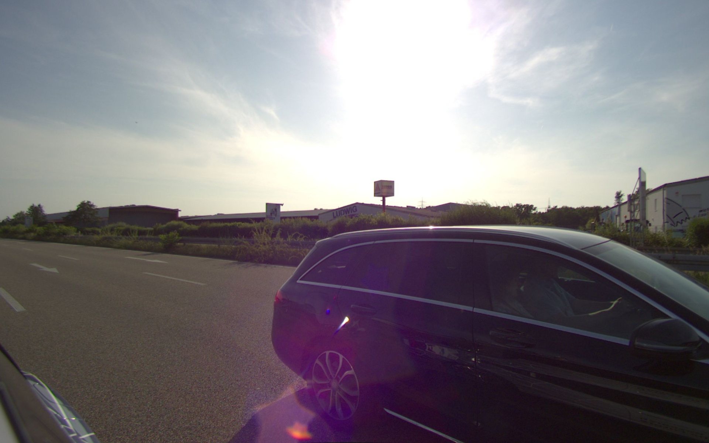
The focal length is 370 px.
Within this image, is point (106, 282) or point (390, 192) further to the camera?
point (390, 192)

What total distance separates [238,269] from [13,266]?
10077 mm

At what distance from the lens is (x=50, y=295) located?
822 cm

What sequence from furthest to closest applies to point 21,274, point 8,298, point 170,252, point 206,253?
point 170,252 > point 206,253 > point 21,274 > point 8,298

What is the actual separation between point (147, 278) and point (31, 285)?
113 inches

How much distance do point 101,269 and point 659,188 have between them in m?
48.2

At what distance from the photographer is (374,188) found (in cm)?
5016

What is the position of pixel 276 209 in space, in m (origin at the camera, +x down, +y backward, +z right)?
(-2.06, -70.46, -13.81)

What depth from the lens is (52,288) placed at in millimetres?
9241

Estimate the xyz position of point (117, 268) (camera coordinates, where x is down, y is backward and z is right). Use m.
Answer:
(1.73, -13.70, -8.59)

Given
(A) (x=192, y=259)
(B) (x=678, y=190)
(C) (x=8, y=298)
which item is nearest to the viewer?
(C) (x=8, y=298)

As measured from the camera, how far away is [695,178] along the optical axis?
34653 millimetres

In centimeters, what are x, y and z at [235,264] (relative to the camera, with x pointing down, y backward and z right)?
(164, -1399, -432)

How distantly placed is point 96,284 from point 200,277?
2572mm

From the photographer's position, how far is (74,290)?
8954 mm

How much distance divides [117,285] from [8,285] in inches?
118

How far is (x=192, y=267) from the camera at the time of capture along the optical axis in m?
13.7

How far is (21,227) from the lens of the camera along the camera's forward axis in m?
61.8

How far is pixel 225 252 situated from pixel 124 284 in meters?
7.73

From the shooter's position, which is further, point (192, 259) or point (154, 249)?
point (154, 249)

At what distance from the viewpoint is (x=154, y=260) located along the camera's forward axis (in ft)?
54.4

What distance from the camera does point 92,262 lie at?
1624cm

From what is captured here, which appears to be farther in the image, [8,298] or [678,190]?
[678,190]
